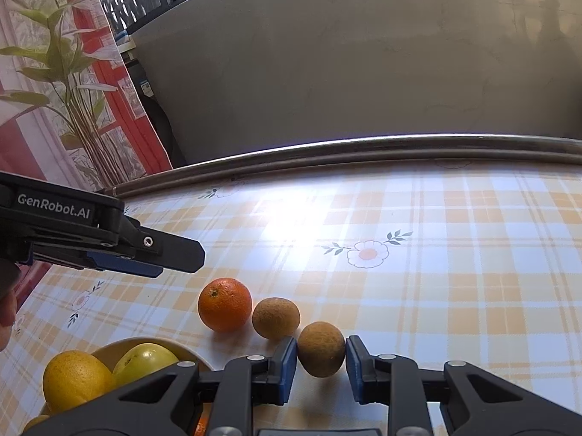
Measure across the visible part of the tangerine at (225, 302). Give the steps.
Real span ≈ 3.6 cm
Endpoints: (225, 277), (225, 332)
Span in pixels = 332 - 277 = 55 px
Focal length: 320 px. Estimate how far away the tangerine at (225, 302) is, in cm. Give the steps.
Depth = focal length × real span / span in pixels = 320 × 3.6 / 55 = 20.9 cm
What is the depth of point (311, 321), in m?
0.20
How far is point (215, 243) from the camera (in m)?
0.30
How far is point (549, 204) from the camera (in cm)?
22.0
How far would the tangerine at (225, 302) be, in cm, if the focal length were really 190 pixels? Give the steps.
Depth = focal length × real span / span in pixels = 190 × 3.6 / 55 = 12.4 cm
